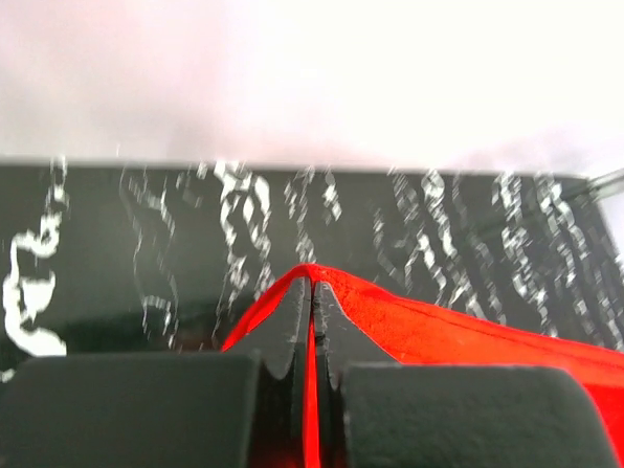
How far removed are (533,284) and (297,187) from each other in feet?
1.025

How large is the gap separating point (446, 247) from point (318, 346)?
0.343 meters

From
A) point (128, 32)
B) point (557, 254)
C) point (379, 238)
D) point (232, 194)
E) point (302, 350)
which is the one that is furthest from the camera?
point (557, 254)

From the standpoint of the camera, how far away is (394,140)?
0.335m

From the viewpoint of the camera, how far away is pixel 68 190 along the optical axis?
0.800 feet

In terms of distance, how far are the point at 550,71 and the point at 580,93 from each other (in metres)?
0.071

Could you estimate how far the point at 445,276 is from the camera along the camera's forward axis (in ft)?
1.280

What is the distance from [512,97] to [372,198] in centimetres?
13.7

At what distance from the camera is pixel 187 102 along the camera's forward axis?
22.3cm

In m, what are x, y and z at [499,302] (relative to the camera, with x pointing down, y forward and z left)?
(0.071, 0.422, -0.197)

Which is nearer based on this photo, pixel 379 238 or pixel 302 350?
pixel 302 350

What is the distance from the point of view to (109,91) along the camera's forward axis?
0.657ft

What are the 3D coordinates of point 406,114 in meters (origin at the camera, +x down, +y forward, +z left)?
(-0.087, 0.296, -0.069)

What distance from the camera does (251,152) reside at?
0.978 feet

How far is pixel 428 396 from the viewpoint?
0.105 feet

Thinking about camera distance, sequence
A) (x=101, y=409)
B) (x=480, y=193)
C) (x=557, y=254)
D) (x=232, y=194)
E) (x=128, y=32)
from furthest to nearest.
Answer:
1. (x=557, y=254)
2. (x=480, y=193)
3. (x=232, y=194)
4. (x=128, y=32)
5. (x=101, y=409)

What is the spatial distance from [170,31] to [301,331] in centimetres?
14.4

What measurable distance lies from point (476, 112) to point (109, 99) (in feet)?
0.850

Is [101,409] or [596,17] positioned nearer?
[101,409]

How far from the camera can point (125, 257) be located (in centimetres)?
24.9

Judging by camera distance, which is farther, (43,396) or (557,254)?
(557,254)

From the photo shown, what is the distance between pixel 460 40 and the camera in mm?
223

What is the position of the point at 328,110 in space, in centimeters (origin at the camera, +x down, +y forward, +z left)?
(-8.0, 26.5, -1.1)
